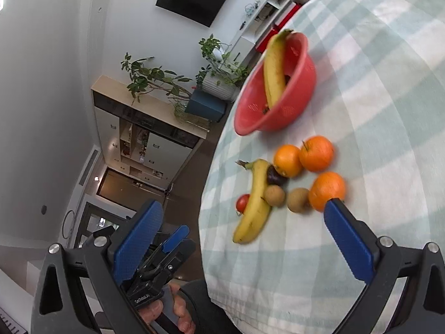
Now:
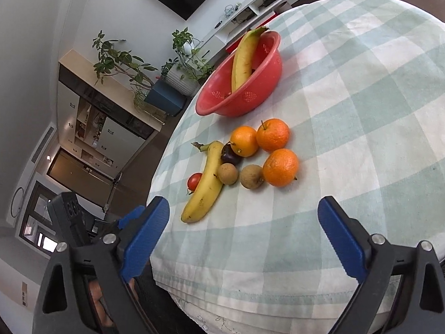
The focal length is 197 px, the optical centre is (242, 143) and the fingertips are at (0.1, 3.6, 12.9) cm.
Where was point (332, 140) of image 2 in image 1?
[378, 157]
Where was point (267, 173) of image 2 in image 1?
[312, 200]
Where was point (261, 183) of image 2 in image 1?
[308, 207]
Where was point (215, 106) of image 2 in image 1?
[254, 126]
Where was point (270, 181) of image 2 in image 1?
[316, 207]
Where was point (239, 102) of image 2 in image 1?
[277, 117]
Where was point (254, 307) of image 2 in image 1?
[302, 329]
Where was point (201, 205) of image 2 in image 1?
[251, 228]
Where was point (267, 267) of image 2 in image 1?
[316, 292]
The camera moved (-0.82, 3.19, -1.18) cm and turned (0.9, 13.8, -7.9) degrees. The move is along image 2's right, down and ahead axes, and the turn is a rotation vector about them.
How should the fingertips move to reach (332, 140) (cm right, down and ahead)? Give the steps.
In image 1: (378, 157)
Lens distortion: too large to triangulate
Estimated depth ≈ 18.1 cm
Right of the camera ≈ 8.9 cm
Down from the camera ≈ -0.3 cm
From the fingertips = (right, down, depth) - fingertips = (8.9, -0.3, 18.1) - (0.1, 3.6, 12.9) = (8.8, -3.9, 5.2) cm
If I closed now, would that point be between the fingertips? no
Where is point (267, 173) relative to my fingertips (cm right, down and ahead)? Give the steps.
In image 1: (312, 200)
Lens distortion: too large to triangulate
Estimated depth ≈ 18.6 cm
Right of the camera = (x - centre x) · depth / focal length = (267 - 242) · 18.6 / 197 = 2.4 cm
Down from the camera = (y - centre y) · depth / focal length = (173 - 143) · 18.6 / 197 = 2.8 cm
From the fingertips = (right, down, depth) - fingertips = (2.4, 2.8, 18.6) - (0.1, 3.6, 12.9) = (2.3, -0.8, 5.7) cm
If I closed now, would that point be between the fingertips? no
